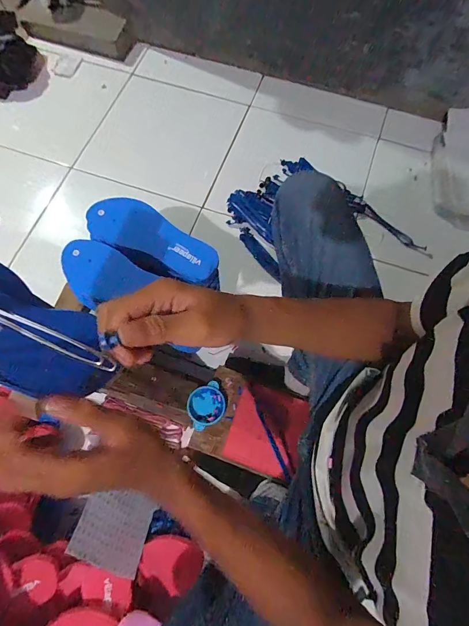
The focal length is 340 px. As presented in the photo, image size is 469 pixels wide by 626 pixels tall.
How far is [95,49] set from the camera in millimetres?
1079

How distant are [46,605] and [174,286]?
558 mm

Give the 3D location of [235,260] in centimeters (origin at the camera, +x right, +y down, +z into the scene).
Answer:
(0.2, -12.9, 83.3)

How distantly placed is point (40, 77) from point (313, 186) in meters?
0.86

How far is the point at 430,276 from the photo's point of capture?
81.2 cm

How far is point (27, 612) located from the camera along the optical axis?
48.4cm

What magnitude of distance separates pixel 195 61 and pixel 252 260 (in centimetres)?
69.0

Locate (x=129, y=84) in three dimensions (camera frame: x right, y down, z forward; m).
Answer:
(-0.317, -0.691, 1.023)

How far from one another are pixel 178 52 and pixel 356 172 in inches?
25.88

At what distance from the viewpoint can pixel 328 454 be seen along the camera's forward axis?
43.0 centimetres

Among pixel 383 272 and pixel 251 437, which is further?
pixel 383 272

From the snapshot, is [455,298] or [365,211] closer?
[455,298]

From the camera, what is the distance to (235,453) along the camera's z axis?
606 mm

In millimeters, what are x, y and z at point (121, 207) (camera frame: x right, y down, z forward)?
(-194, -180, 579)

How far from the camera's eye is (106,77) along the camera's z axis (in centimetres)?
101.9

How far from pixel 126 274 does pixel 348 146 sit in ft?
2.54

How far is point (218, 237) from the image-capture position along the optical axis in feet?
2.75

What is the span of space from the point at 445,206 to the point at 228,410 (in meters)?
0.76

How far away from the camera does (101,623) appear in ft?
1.68

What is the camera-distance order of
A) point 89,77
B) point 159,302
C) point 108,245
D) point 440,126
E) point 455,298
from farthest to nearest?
1. point 89,77
2. point 440,126
3. point 108,245
4. point 455,298
5. point 159,302

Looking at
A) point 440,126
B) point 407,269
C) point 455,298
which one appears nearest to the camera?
point 455,298

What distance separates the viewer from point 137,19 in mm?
1000

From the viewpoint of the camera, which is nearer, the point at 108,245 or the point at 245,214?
the point at 108,245
